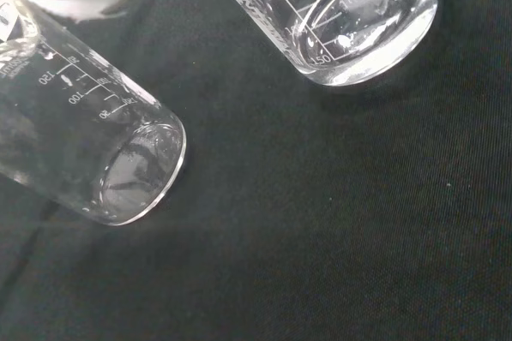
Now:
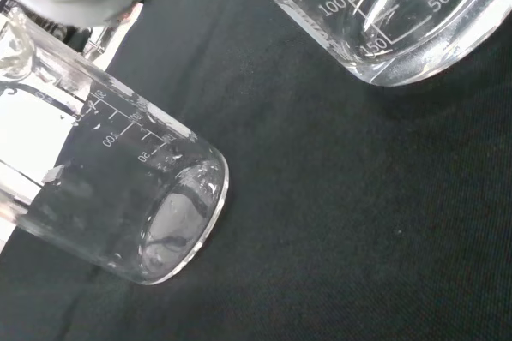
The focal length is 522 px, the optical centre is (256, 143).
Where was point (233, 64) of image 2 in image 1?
[182, 32]
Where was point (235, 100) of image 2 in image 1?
[187, 69]
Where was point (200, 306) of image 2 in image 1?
[166, 244]
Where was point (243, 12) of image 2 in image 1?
out of view
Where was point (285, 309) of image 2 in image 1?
[242, 249]
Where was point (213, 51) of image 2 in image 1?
[158, 14]
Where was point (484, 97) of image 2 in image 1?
[395, 107]
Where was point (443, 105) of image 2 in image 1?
[366, 108]
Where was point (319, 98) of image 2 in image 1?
[267, 83]
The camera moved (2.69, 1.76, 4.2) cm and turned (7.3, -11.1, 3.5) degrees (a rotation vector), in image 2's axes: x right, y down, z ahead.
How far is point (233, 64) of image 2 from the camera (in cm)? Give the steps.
In image 1: (182, 32)
Lens distortion: small
Corrected for the turn = (182, 32) rotated by (-7.3, 11.1, -3.5) degrees = (280, 102)
Parallax in x = 280 - 233 = 47 px
Pixels from centre = 280 - 256 = 24 px
Depth = (focal length * move right - pixels from centre * move ahead) / parallax = (522 * 2.69 - 24 * 4.2) / 47 = (1404.18 - 100.8) / 47 = 1303.38 / 47 = 27.7 cm
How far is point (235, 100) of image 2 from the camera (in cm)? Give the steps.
In image 1: (187, 69)
Lens distortion: small
Corrected for the turn = (187, 69) rotated by (-7.3, 11.1, -3.5) degrees = (287, 138)
Parallax in x = 287 - 235 = 52 px
Pixels from centre = 287 - 256 = 31 px
Depth = (focal length * move right - pixels from centre * move ahead) / parallax = (522 * 2.69 - 31 * 4.2) / 52 = (1404.18 - 130.2) / 52 = 1273.98 / 52 = 24.5 cm
